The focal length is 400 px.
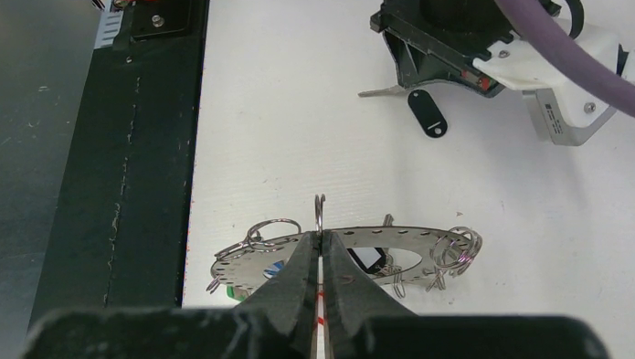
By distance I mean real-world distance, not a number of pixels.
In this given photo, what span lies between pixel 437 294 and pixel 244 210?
0.574 feet

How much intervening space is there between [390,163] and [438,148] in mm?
45

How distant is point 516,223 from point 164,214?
11.91 inches

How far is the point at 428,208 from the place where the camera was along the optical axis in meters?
0.327

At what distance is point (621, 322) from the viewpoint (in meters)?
0.273

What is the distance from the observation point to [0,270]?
355mm

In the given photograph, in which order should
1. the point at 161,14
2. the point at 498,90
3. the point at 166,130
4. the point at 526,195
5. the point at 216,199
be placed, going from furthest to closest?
the point at 161,14
the point at 166,130
the point at 216,199
the point at 526,195
the point at 498,90

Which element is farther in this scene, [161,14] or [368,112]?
[161,14]

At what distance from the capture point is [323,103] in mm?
385

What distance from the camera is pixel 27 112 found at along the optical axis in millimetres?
432

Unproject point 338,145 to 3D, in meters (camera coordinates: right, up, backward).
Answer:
(0.019, 0.031, -0.363)

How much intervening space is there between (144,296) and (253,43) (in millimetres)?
276

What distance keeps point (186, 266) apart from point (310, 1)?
12.29 inches

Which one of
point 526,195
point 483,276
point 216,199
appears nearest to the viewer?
point 483,276

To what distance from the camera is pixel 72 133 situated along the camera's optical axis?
41.1 centimetres

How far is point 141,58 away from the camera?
1.449 feet

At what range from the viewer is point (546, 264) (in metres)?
0.296

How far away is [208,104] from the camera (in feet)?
1.321

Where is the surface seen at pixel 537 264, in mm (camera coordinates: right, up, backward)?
(170, -66, -297)

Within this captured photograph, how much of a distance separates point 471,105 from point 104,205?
354 millimetres

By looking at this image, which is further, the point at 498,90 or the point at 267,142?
the point at 267,142

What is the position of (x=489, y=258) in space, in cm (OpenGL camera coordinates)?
(13.5, -6.2, -30.3)

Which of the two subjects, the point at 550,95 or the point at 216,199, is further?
the point at 216,199
